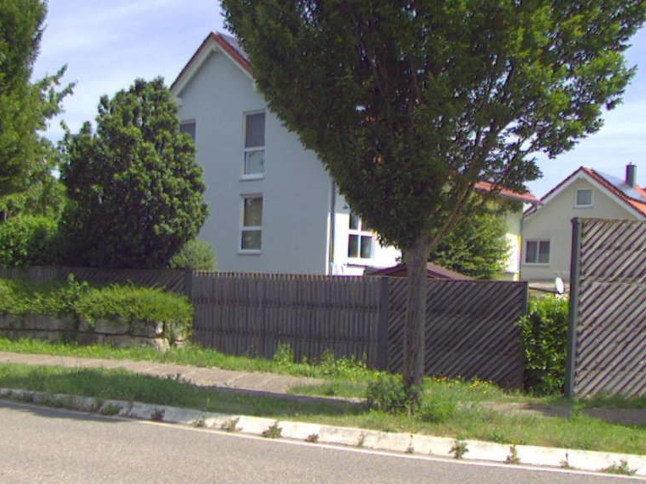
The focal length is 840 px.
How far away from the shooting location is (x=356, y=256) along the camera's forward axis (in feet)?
93.6

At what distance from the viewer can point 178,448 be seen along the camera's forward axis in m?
7.91

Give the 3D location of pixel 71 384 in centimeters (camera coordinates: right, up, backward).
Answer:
(-340, -185, -1095)

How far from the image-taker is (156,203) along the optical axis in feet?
65.5

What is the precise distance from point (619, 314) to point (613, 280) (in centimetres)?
54

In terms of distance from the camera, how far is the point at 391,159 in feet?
32.8

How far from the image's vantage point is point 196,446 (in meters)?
8.14

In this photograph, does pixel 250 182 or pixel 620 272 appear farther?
pixel 250 182

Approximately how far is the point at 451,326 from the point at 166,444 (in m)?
10.9

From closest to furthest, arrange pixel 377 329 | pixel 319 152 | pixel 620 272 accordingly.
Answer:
1. pixel 319 152
2. pixel 620 272
3. pixel 377 329

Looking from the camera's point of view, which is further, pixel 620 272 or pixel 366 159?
pixel 620 272

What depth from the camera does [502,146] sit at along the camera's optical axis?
9.96 meters

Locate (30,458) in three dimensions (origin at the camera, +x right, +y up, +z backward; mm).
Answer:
(-2620, -1854, -7140)

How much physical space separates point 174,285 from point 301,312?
345 cm

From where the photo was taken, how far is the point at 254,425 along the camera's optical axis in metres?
9.34

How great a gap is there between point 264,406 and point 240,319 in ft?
32.7

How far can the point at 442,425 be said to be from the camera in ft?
29.5

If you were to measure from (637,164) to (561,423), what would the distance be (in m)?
40.5

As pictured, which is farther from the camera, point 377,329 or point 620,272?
point 377,329

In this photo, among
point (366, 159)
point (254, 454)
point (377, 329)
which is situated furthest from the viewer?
point (377, 329)

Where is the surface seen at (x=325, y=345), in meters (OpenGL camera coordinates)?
(0.04, -2.29, -19.08)

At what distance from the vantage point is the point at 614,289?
1422cm

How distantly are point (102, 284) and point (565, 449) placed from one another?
1443cm
